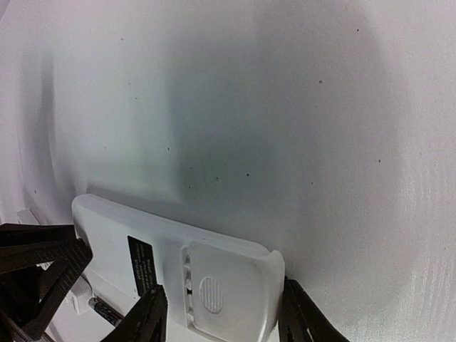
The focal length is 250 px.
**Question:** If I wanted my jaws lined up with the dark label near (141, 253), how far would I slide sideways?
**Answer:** Probably 3.8 centimetres to the left.

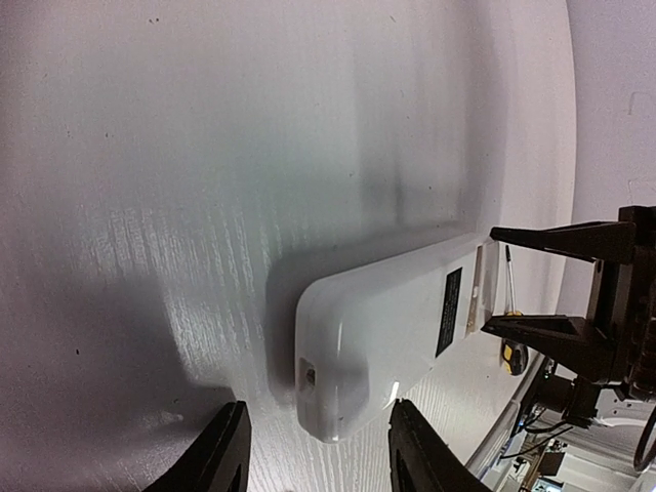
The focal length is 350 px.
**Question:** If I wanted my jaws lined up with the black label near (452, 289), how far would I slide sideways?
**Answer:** Probably 5.5 centimetres to the right.

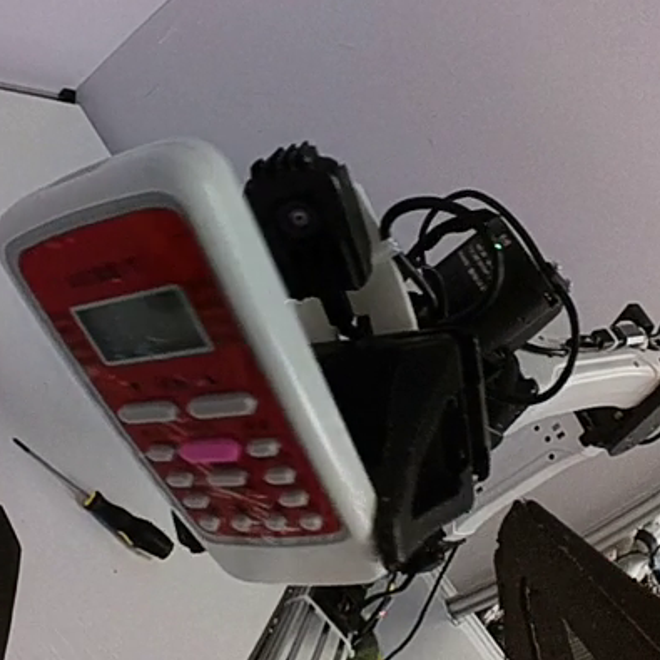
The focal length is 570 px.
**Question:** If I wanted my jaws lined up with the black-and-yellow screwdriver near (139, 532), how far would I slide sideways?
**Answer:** Probably 9.4 centimetres to the left.

